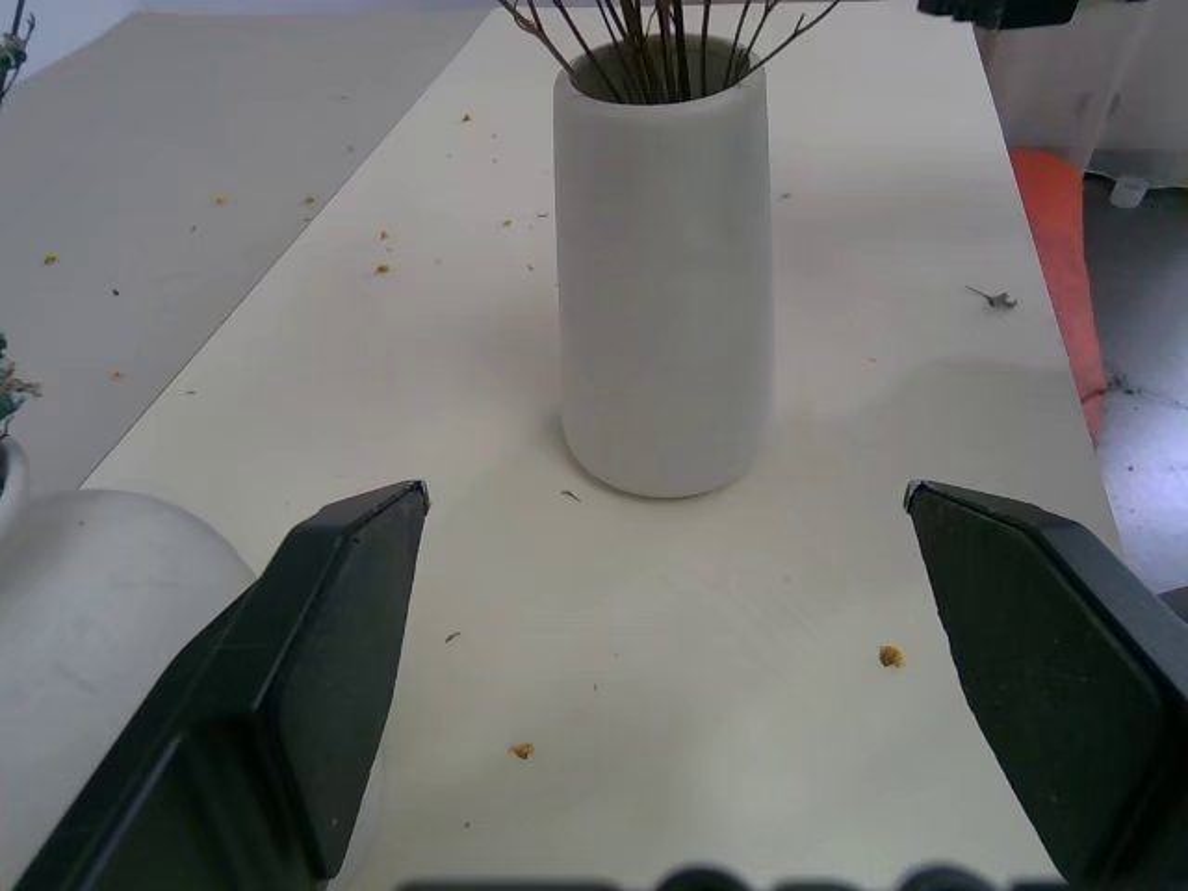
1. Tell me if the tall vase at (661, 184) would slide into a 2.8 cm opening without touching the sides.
no
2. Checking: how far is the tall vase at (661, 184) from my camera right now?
approximately 7.5 in
